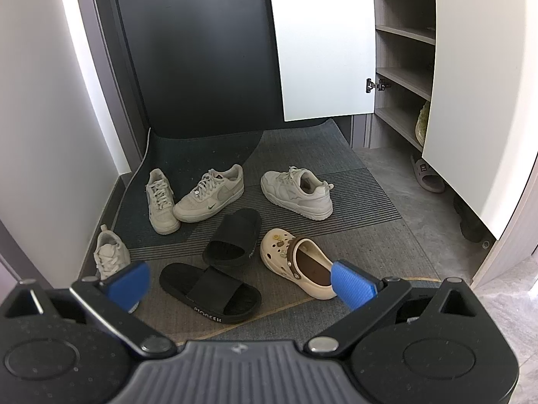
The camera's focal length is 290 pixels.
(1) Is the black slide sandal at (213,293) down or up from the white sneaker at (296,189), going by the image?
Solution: down
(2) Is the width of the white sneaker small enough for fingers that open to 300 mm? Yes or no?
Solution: yes
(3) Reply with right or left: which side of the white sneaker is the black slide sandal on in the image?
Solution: left
